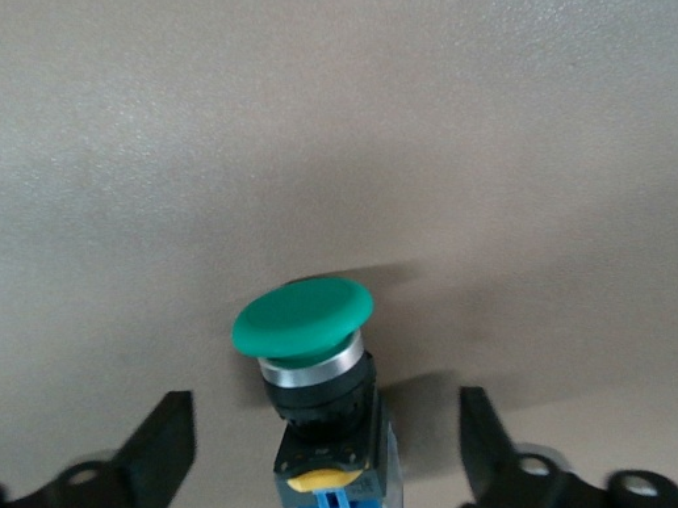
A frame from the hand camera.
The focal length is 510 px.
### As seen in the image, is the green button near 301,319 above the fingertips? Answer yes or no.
yes

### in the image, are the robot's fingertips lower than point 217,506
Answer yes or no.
no

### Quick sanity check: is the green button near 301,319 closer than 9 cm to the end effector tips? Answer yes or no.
yes

